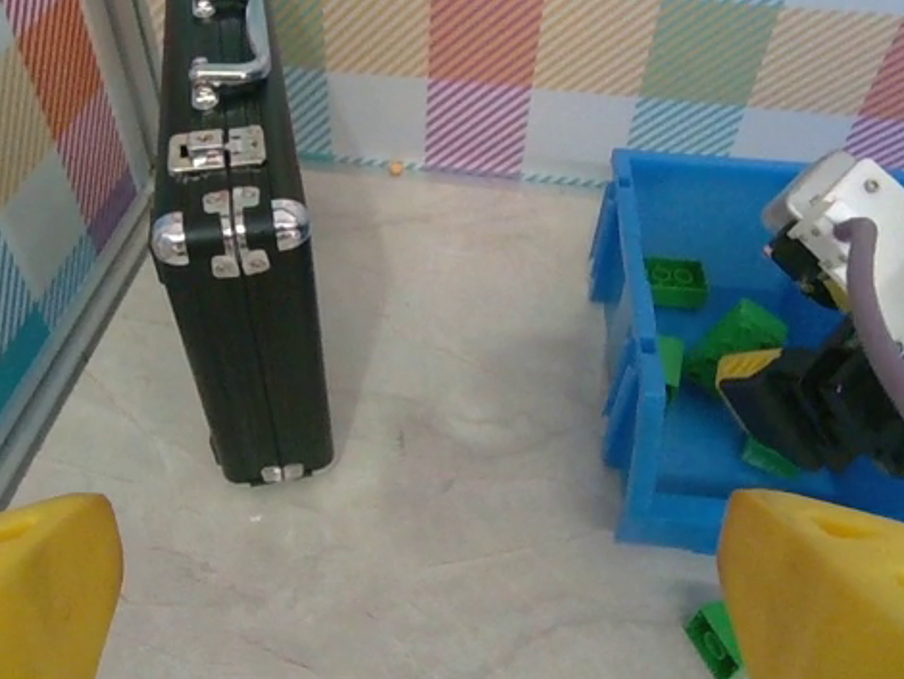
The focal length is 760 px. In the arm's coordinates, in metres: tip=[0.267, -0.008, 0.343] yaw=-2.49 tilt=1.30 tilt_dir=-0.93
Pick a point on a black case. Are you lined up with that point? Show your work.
Black case: pixel (235, 268)
Where the gripper would land if lowered straight down: below the picture
Error right in the picture ≈ -0.069 m
Error up in the picture ≈ 0.182 m
Picture right, in the arm's axes = (cos(yaw), sin(yaw)) = (cos(-2.49), sin(-2.49)) = (-0.795, -0.606)
Picture up, in the arm's axes = (-sin(yaw), cos(yaw)) = (0.606, -0.795)
Move = error right * picture right + error up * picture up = -0.069 * (-0.795, -0.606) + 0.182 * (0.606, -0.795) = (0.165, -0.103) m
New position = tip + move = (0.267, -0.008) + (0.165, -0.103) = (0.432, -0.111) m
Length of the move = sqrt(0.165^2 + (-0.103)^2) = 0.195 m
Lined up (within 0.02 m)? 0.195 >= 0.02, so no
